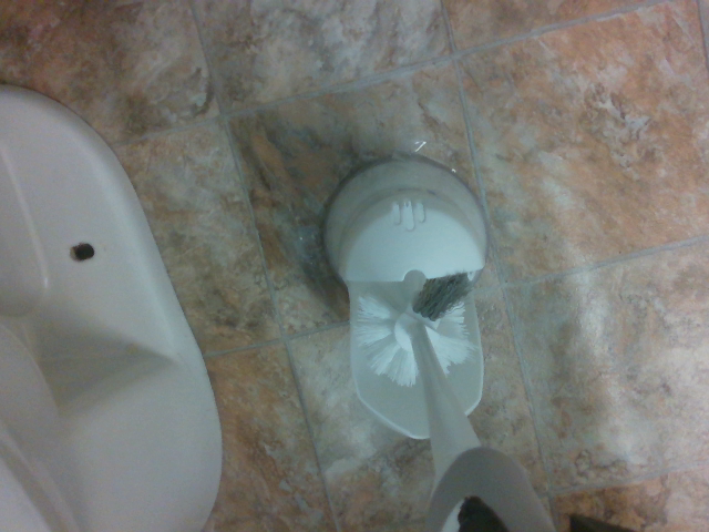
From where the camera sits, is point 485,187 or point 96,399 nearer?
point 96,399

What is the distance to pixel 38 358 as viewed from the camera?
1.935 ft

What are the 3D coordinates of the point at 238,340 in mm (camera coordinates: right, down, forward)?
(-106, 74, 606)

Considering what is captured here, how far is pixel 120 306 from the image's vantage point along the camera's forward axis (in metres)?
0.582

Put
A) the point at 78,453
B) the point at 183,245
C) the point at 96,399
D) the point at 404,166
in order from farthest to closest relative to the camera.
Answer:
the point at 183,245
the point at 404,166
the point at 96,399
the point at 78,453

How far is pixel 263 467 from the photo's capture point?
626mm

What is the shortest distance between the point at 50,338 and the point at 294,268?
0.219 metres

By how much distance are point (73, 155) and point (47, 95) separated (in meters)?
0.062

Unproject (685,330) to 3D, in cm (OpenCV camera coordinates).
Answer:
(28.4, 6.2, 58.5)

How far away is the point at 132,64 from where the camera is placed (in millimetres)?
567

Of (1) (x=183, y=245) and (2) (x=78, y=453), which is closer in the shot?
(2) (x=78, y=453)

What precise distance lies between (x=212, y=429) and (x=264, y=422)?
0.047 m

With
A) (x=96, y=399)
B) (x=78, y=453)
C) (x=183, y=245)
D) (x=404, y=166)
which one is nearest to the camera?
(x=78, y=453)

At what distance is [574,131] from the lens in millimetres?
561

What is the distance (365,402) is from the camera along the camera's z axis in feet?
1.457

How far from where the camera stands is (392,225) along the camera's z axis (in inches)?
16.11

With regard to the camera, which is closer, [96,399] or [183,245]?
[96,399]

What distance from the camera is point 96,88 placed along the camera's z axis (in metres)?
0.573

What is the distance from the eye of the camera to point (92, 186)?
566 millimetres

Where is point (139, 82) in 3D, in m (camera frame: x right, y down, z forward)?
(-0.182, -0.148, 0.570)

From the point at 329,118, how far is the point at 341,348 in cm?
20.3

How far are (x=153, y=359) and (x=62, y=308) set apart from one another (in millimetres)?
91

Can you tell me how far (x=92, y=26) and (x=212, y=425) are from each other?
358 mm
